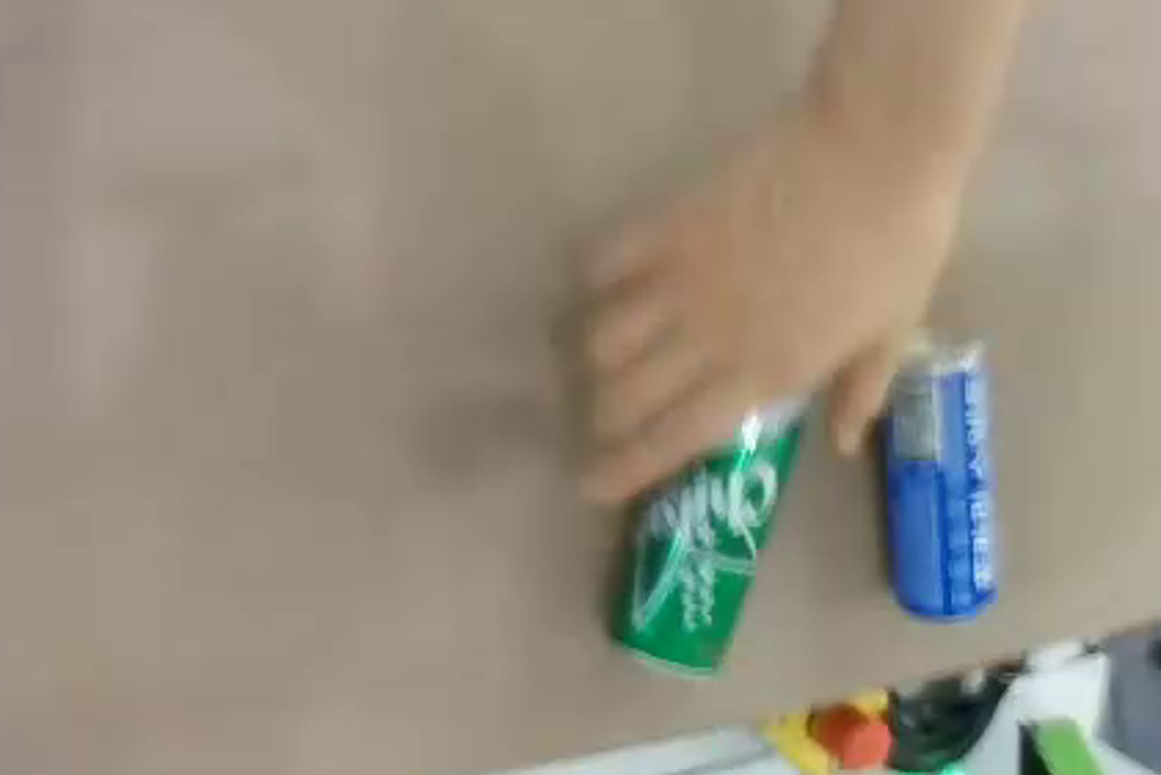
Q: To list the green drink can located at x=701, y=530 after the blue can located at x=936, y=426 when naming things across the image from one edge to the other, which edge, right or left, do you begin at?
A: Right
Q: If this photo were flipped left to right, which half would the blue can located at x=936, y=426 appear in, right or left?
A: Left
